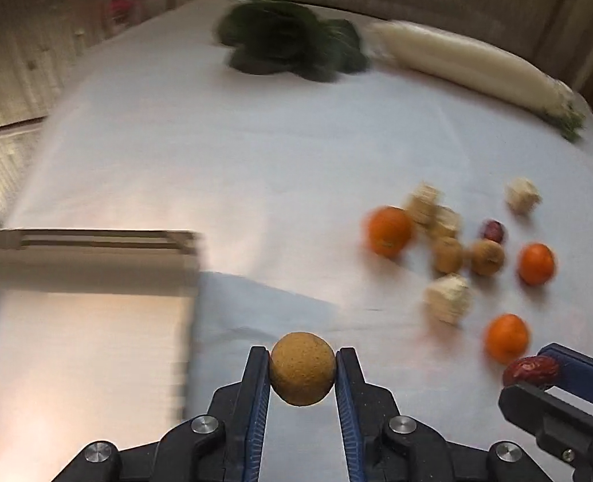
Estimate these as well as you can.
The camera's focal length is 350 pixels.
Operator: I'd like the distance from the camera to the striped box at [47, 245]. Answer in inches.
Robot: Approx. 7.2 in
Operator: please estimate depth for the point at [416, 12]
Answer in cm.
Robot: Approx. 49.9 cm
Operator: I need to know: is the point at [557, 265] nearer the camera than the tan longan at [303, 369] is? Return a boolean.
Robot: False
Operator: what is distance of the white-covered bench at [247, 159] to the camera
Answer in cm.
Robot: Approx. 27.0 cm
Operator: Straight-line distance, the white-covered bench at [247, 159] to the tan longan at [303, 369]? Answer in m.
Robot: Approx. 0.199 m
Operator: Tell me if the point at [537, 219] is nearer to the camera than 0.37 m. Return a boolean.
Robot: True
